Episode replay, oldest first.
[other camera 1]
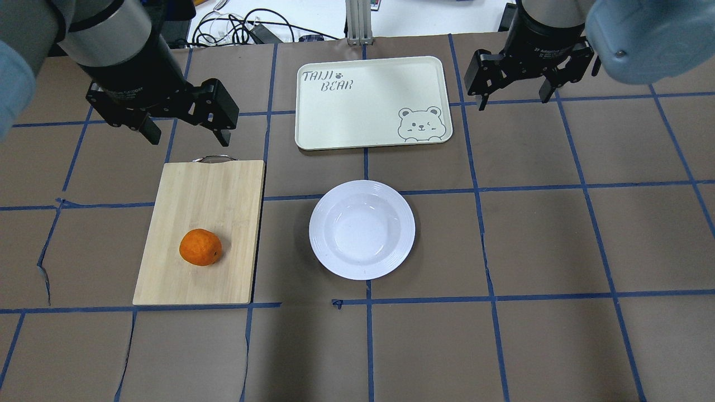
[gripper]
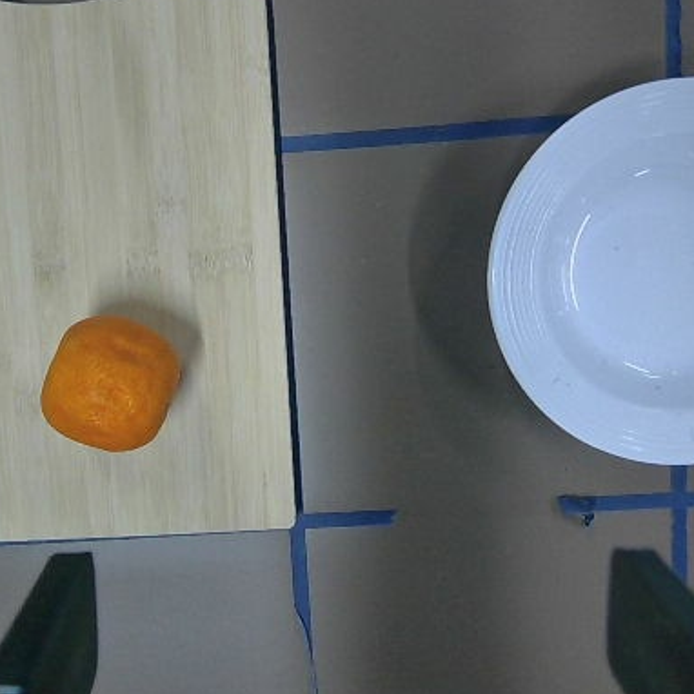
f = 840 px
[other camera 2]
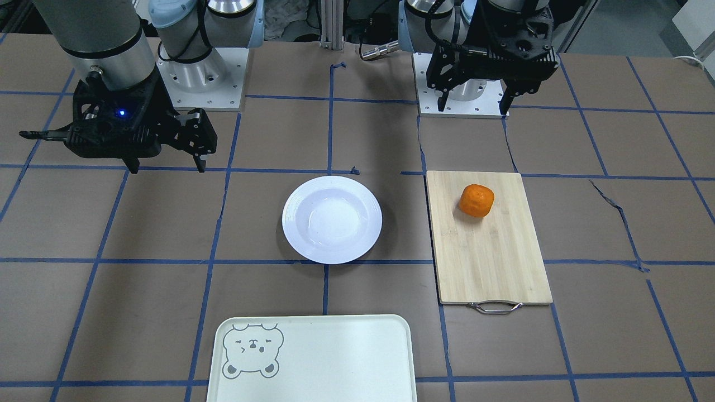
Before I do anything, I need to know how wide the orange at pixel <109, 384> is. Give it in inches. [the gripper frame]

About 2.7 inches.

